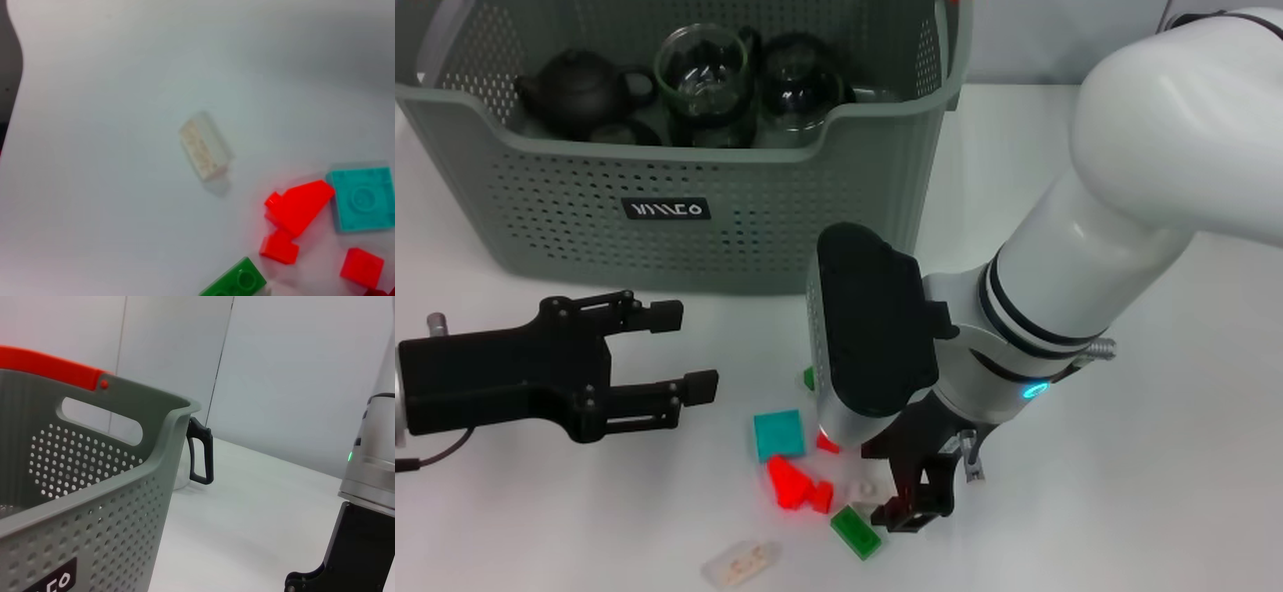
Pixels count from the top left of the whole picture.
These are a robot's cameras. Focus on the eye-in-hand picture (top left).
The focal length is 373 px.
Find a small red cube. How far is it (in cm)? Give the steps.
Position in the image: (361, 266)
Edges: (356, 282), (369, 253)
Size in pixels = sqrt((369 - 356)^2 + (282 - 253)^2) = 32 px
Physical size: about 1.6 cm
Distance from the camera = focal length * physical size / size in pixels = 373 * 1.6 / 32 = 18.7 cm
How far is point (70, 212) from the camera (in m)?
0.199
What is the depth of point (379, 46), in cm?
23.0
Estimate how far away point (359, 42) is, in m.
0.231
